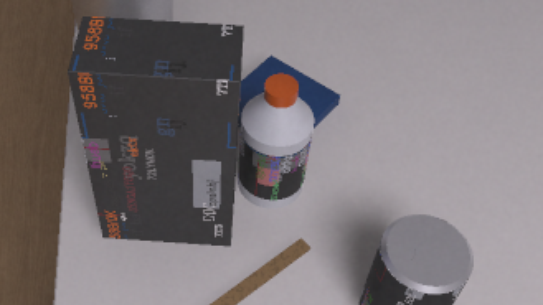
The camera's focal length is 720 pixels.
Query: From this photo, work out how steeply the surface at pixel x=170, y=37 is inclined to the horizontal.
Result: 0 degrees
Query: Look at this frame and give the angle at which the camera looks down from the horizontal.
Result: 51 degrees
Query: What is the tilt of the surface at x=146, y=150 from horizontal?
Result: 90 degrees
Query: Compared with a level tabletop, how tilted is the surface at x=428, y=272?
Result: 0 degrees
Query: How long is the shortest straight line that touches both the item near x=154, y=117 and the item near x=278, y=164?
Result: 0.8 cm
